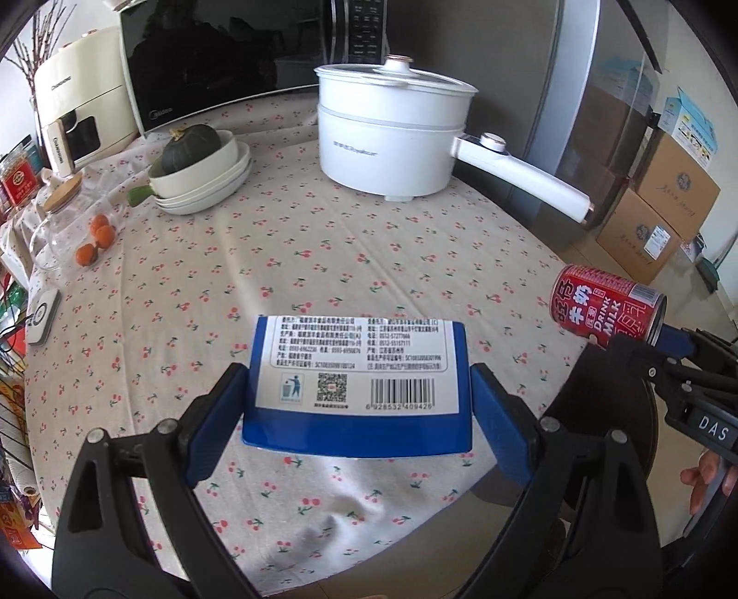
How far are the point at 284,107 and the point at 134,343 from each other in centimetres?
46.6

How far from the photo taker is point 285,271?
291mm

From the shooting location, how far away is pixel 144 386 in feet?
0.673

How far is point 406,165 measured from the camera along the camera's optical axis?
338 mm

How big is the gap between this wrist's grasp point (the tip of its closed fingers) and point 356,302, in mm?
141

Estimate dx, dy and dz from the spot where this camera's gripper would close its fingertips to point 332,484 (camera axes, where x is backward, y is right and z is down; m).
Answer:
(-0.041, -0.018, 0.108)

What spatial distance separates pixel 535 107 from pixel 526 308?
1.204 ft

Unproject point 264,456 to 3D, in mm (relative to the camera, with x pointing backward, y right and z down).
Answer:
(-185, -72, 129)

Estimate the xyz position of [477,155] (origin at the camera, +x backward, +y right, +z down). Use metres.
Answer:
(-0.322, 0.160, -0.180)

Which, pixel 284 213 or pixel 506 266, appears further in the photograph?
pixel 284 213

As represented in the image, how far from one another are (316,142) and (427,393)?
51.5cm

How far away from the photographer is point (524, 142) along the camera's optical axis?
40.3 centimetres

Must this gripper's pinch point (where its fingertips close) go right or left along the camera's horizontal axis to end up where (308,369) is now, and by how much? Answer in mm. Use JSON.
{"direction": "left", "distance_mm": 18}

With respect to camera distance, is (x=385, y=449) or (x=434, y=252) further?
(x=434, y=252)

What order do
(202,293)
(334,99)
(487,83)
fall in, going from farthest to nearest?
(487,83)
(334,99)
(202,293)

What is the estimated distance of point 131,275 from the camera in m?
0.288

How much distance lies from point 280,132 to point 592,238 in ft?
3.943

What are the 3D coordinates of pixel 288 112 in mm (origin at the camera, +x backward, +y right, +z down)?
(-456, -130, -341)

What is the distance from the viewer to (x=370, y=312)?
0.859 ft

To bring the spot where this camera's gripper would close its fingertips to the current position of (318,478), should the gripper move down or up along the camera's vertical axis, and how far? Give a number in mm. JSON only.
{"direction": "down", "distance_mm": 105}

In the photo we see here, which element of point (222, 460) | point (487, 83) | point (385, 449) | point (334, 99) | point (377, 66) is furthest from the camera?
point (487, 83)

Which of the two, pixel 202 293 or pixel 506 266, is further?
pixel 506 266

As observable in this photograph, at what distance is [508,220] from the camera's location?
384 millimetres

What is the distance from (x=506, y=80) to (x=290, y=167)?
0.436m

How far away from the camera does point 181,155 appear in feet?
1.023

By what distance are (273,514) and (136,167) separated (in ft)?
1.849

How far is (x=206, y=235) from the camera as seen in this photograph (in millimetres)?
338
